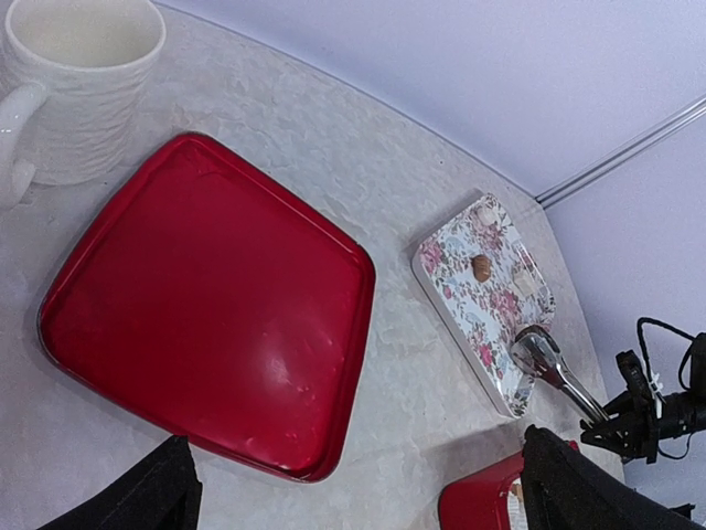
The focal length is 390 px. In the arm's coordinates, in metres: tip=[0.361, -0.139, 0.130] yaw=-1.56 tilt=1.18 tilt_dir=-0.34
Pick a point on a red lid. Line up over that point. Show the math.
Red lid: at (210, 304)
Going straight down, the gripper lands at: (204, 469)
Error right in the image ≈ -0.010 m
Error up in the image ≈ 0.094 m
Image right, in the arm's axes = (cos(yaw), sin(yaw)) = (cos(-1.56), sin(-1.56)) = (0.011, -1.000)
Image up, in the arm's axes = (-sin(yaw), cos(yaw)) = (1.000, 0.011)
Move = error right × image right + error up × image up = -0.010 × (0.011, -1.000) + 0.094 × (1.000, 0.011) = (0.094, 0.011) m
New position = tip + move = (0.361, -0.139) + (0.094, 0.011) = (0.455, -0.128) m
Distance to move = √(0.094² + 0.011²) = 0.095 m
Lined up to begin with (within 0.02 m)? 0.095 ≥ 0.02, so no
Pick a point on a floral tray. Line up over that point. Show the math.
Floral tray: at (483, 315)
Going straight down, the gripper lands at: (204, 469)
Error right in the image ≈ 0.285 m
Error up in the image ≈ 0.176 m
Image right, in the arm's axes = (cos(yaw), sin(yaw)) = (cos(-1.56), sin(-1.56)) = (0.011, -1.000)
Image up, in the arm's axes = (-sin(yaw), cos(yaw)) = (1.000, 0.011)
Move = error right × image right + error up × image up = 0.285 × (0.011, -1.000) + 0.176 × (1.000, 0.011) = (0.179, -0.283) m
New position = tip + move = (0.361, -0.139) + (0.179, -0.283) = (0.540, -0.422) m
Distance to move = √(0.179² + (-0.283)²) = 0.335 m
Lined up to begin with (within 0.02 m)? 0.335 ≥ 0.02, so no
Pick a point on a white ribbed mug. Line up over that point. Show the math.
White ribbed mug: at (79, 57)
Going straight down, the gripper lands at: (204, 469)
Error right in the image ≈ -0.153 m
Error up in the image ≈ 0.200 m
Image right, in the arm's axes = (cos(yaw), sin(yaw)) = (cos(-1.56), sin(-1.56)) = (0.011, -1.000)
Image up, in the arm's axes = (-sin(yaw), cos(yaw)) = (1.000, 0.011)
Move = error right × image right + error up × image up = -0.153 × (0.011, -1.000) + 0.200 × (1.000, 0.011) = (0.198, 0.155) m
New position = tip + move = (0.361, -0.139) + (0.198, 0.155) = (0.559, 0.016) m
Distance to move = √(0.198² + 0.155²) = 0.251 m
Lined up to begin with (within 0.02 m)? 0.251 ≥ 0.02, so no
